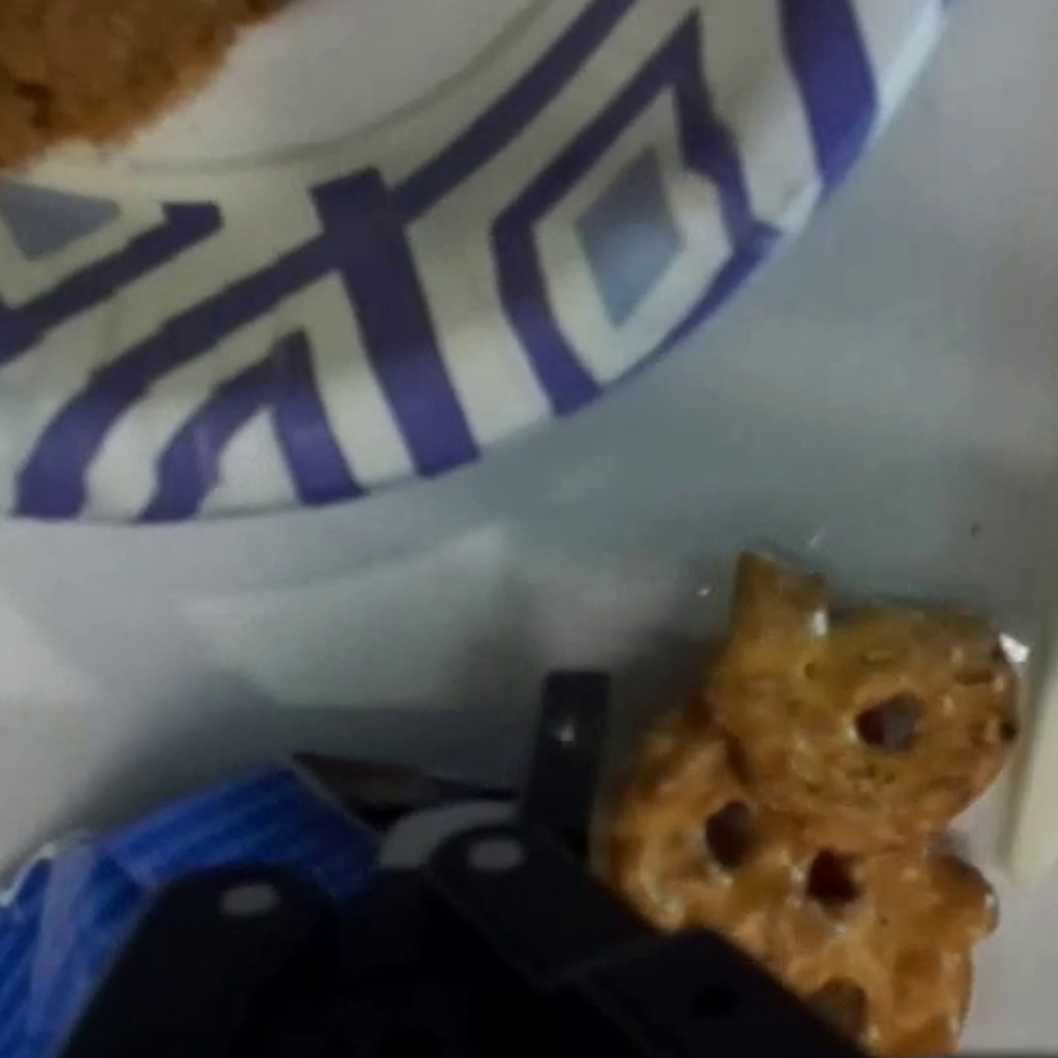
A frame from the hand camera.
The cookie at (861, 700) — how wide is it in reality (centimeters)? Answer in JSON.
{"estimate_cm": 2.5}
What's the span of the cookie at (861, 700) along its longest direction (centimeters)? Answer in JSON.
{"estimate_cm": 3.7}
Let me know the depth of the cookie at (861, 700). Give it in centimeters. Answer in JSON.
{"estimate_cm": 16.2}
